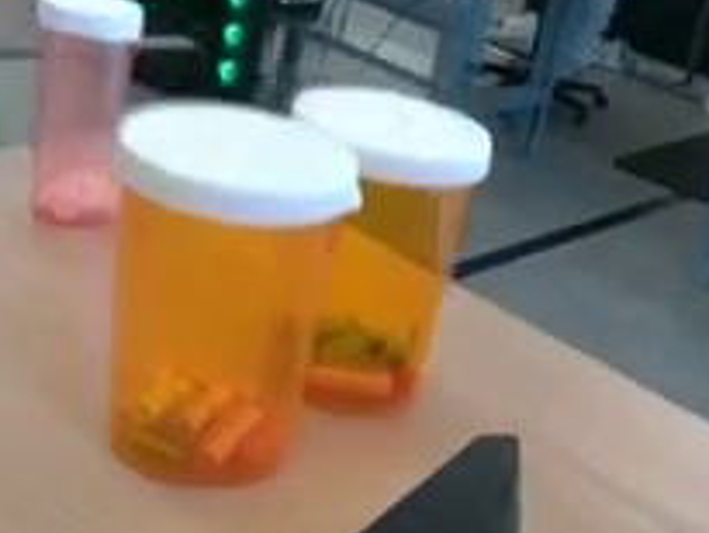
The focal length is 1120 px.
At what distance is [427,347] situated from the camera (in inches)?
10.60

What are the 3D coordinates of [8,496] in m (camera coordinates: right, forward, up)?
(-0.061, 0.215, -0.042)

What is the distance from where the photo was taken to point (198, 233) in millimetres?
210

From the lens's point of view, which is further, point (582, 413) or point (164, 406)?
point (582, 413)

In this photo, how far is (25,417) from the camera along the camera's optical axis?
240mm

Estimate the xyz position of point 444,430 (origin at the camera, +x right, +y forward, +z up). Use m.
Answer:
(0.022, 0.261, -0.038)

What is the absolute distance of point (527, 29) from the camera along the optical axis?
13.015ft

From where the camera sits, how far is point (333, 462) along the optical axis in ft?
0.80

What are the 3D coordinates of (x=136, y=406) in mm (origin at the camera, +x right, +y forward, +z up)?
(-41, 227, -27)

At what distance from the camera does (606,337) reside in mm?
2678

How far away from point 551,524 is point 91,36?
17.7 centimetres

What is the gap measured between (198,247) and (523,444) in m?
0.10

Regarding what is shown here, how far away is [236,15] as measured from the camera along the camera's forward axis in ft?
11.86

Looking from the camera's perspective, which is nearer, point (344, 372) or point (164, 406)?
point (164, 406)

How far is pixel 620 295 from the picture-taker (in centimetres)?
293.8

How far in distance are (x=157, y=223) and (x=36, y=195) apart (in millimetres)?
137

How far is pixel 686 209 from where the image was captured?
3.74 meters

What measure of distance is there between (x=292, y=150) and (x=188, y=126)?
0.79 inches

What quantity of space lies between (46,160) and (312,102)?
0.11 metres

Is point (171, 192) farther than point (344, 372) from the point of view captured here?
No

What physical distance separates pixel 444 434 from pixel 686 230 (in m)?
3.46
